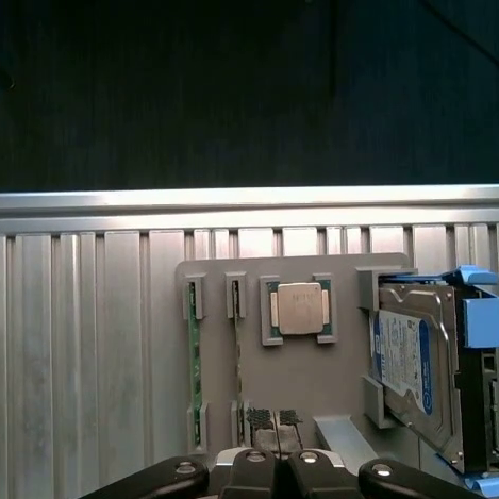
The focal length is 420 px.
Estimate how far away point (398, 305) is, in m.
0.300
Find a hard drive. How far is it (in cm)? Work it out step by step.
Pixel: (439, 382)
Opposite edges: (429, 282), (437, 452)
Size in the image = sqrt((437 - 429)^2 + (452 - 282)^2) = 170 px
Real size ≈ 10.1 cm
Distance = focal length * real size / size in the image = 420 * 10.1 / 170 = 25.0 cm
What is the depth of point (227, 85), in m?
1.244
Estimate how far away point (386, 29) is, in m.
1.286
